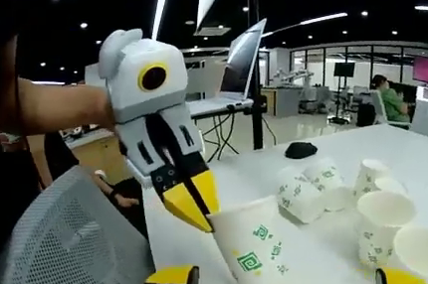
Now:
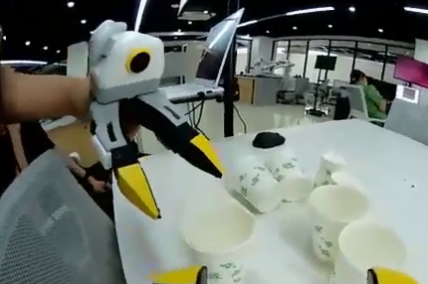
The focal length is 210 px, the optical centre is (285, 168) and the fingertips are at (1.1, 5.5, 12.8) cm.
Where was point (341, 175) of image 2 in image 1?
[384, 181]
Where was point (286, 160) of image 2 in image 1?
[325, 169]
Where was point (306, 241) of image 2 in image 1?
[351, 249]
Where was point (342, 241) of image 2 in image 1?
[397, 245]
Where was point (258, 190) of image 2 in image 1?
[300, 200]
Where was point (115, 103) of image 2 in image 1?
[139, 119]
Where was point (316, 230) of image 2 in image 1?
[364, 237]
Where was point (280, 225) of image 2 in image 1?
[323, 235]
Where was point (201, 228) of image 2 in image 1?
[244, 243]
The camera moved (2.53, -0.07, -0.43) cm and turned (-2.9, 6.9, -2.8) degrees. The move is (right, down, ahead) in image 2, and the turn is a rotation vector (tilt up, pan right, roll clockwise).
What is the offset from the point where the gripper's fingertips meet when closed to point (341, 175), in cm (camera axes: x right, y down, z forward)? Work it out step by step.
In image 1: (384, 181)
Lens distortion: too large to triangulate
Depth ~ 30.5 cm
Right of the camera ~ 8.4 cm
Down from the camera ~ 1.0 cm
Offset = (right, down, depth) - fingertips = (8.4, 1.0, 30.5) - (1.1, 5.5, 12.8) = (7.3, -4.5, 17.7) cm
Is that point where the fingertips would close? no
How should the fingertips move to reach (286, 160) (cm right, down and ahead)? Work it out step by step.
In image 1: (325, 169)
Lens distortion: too large to triangulate
Depth ~ 38.2 cm
Right of the camera = (x - centre x) * depth / focal length = (286 - 285) * 38.2 / 210 = 0.2 cm
Down from the camera = (y - centre y) * depth / focal length = (160 - 168) * 38.2 / 210 = -1.5 cm
Offset = (right, down, depth) - fingertips = (0.2, -1.5, 38.2) - (1.1, 5.5, 12.8) = (-0.9, -7.0, 25.4) cm
Is that point where the fingertips would close? no
